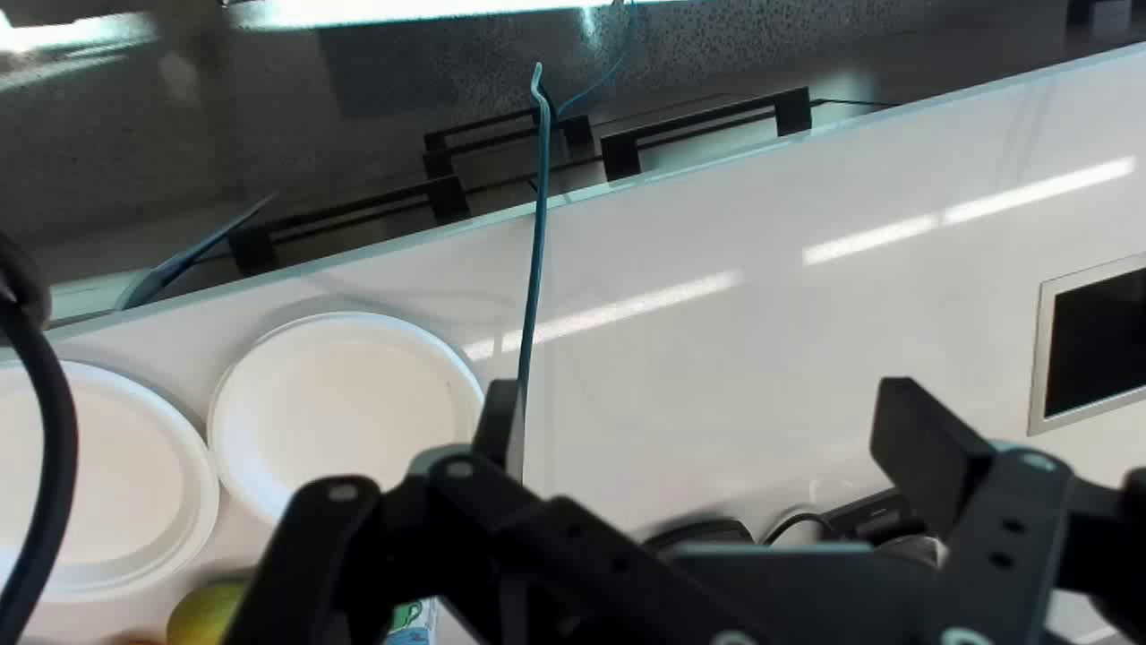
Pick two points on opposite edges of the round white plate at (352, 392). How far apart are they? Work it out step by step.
Actual size ≈ 22.3 cm
Edges: (208, 444), (467, 367)
Size in pixels = sqrt((467 - 208)^2 + (444 - 367)^2) = 270 px
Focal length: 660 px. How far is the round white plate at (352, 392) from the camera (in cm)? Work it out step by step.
Depth = focal length * actual size / size in pixels = 660 * 22.3 / 270 = 54.5 cm
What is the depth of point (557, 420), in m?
0.60
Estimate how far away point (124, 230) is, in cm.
141.8
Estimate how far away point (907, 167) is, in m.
0.58
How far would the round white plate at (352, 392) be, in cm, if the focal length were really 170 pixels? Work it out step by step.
Depth = focal length * actual size / size in pixels = 170 * 22.3 / 270 = 14.0 cm
